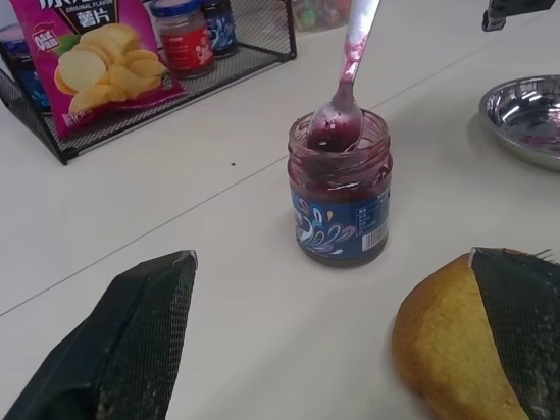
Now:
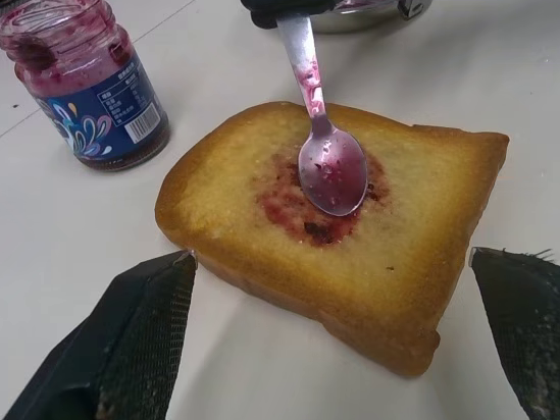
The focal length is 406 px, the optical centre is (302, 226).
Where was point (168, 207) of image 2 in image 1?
[406, 343]
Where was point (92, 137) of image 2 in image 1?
[331, 239]
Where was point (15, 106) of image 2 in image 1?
[234, 163]
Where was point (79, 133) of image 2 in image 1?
[321, 233]
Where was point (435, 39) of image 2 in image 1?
out of view
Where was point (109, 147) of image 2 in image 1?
[341, 250]
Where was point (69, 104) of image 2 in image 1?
[329, 212]
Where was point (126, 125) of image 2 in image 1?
[364, 236]
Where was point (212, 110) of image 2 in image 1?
[428, 227]
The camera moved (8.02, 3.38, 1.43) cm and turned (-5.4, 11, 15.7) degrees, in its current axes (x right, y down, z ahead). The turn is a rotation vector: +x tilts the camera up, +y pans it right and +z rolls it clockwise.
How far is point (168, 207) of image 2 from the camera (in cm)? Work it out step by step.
Match in image 1: (406, 343)
Lens distortion: small
Corrected for the turn = (406, 343) rotated by (5.4, -11, -15.7) degrees = (347, 279)
Parallax in x = 347 - 168 = 179 px
Pixels from centre = 347 - 302 = 45 px
Depth = (focal length * move right - pixels from centre * move ahead) / parallax = (406 * 8.02 - 45 * 1.43) / 179 = (3256.12 - 64.35) / 179 = 3191.77 / 179 = 17.8 cm
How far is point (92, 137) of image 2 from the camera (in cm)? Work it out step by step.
Match in image 1: (331, 239)
Lens distortion: small
Corrected for the turn = (331, 239) rotated by (5.4, -11, -15.7) degrees = (251, 203)
Parallax in x = 251 - 92 = 159 px
Pixels from centre = 251 - 302 = -51 px
Depth = (focal length * move right - pixels from centre * move ahead) / parallax = (406 * 8.02 - (-51) * 1.43) / 159 = (3256.12 - (-72.93)) / 159 = 3329.05 / 159 = 20.9 cm
